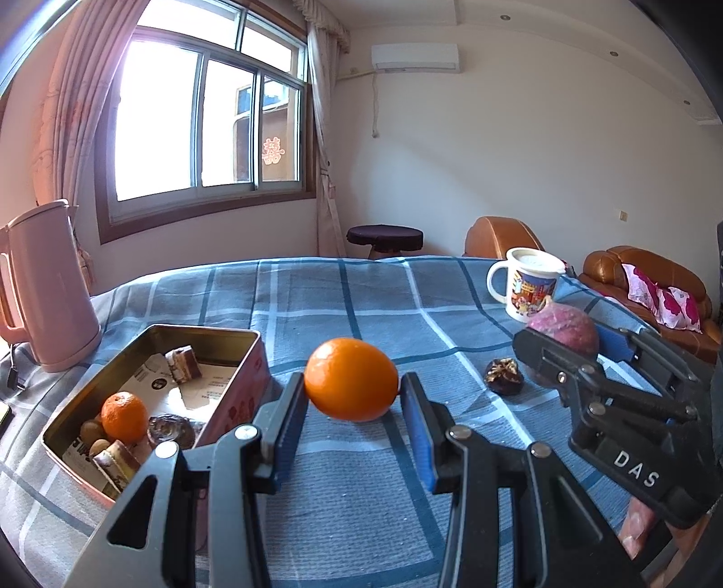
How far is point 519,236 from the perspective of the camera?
1.171 m

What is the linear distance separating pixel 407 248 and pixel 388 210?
1.936 ft

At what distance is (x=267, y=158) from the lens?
1764mm

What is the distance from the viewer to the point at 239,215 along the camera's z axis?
149.8 centimetres

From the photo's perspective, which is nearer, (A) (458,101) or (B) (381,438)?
(B) (381,438)

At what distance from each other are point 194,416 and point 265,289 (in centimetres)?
22.1

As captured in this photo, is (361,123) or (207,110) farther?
(361,123)

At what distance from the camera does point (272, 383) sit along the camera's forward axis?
255 mm

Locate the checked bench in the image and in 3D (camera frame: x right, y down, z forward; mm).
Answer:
(316,308), at (-49, -2, 371)

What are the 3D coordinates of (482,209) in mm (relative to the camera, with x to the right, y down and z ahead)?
(1144, -887, 2140)

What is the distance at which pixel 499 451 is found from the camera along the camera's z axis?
0.070m

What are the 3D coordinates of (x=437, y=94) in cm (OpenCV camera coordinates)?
(75.1, -191.8, 182.7)

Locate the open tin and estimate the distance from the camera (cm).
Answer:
(246, 362), 21.1 cm

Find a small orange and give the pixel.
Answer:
[124, 416]

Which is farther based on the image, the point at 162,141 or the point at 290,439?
the point at 162,141

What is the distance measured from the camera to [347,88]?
2.026 metres

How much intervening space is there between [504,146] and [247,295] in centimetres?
250.2

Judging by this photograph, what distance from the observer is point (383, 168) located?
2283 mm

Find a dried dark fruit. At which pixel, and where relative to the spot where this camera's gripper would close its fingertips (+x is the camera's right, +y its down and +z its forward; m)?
[504, 382], offset (0.142, 0.034, 0.095)

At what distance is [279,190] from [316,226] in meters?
0.590

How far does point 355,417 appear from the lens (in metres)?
0.104
